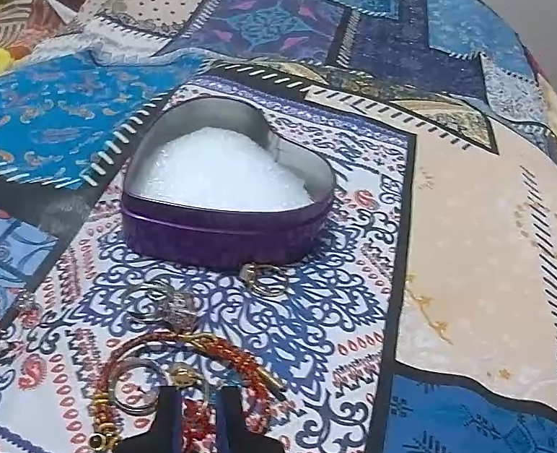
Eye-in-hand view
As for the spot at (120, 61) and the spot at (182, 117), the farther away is the spot at (120, 61).
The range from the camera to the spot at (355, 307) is 19.5 centimetres.
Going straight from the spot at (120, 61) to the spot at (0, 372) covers 41.6 centimetres.
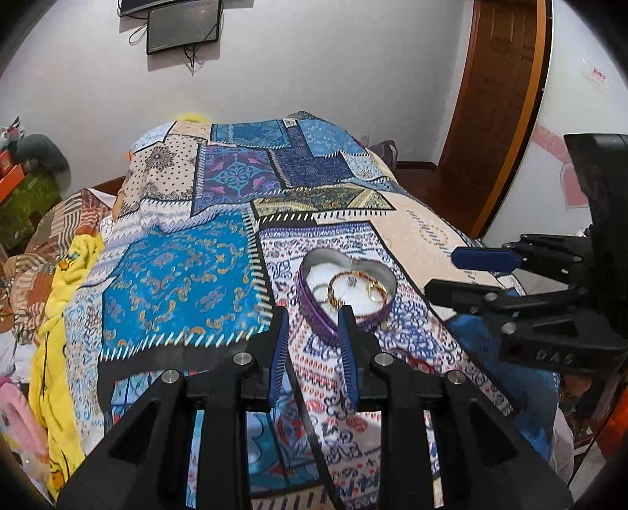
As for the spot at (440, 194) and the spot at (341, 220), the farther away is the spot at (440, 194).
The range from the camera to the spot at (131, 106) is 86.8 centimetres.
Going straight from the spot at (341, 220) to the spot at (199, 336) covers 25.0 centimetres.
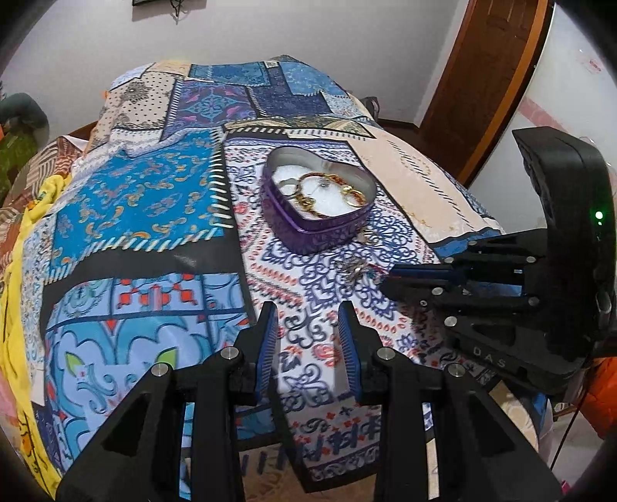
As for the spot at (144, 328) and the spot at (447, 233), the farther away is the spot at (447, 233).
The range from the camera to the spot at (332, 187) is 20.4 centimetres.
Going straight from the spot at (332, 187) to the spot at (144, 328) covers 18.2 centimetres.
